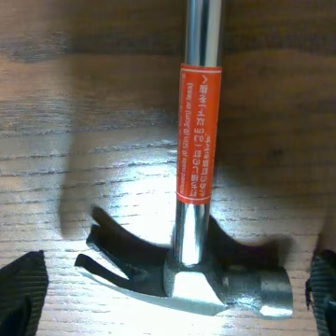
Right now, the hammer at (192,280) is 0.010 metres from the gripper tips.
